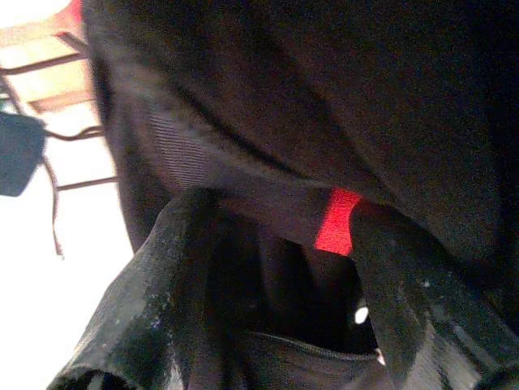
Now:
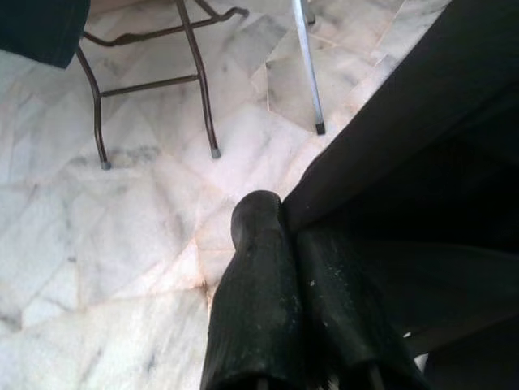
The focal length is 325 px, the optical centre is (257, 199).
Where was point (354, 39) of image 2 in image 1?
hidden
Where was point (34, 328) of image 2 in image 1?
out of view
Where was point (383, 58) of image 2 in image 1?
hidden
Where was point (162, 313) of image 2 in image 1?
out of view
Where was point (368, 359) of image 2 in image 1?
on the gripper
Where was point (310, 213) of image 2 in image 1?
on the gripper
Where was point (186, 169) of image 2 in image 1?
hidden
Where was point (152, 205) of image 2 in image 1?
hidden
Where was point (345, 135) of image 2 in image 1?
on the gripper
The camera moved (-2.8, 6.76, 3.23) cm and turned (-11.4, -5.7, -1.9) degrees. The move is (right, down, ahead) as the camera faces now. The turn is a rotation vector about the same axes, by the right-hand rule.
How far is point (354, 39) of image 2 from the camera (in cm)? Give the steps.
Same point in image 1: hidden, so can't triangulate
Depth by eye ≈ 97.0 cm
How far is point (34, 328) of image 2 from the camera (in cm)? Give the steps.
Same point in image 1: out of view, so can't triangulate
Depth by eye ≈ 93.8 cm
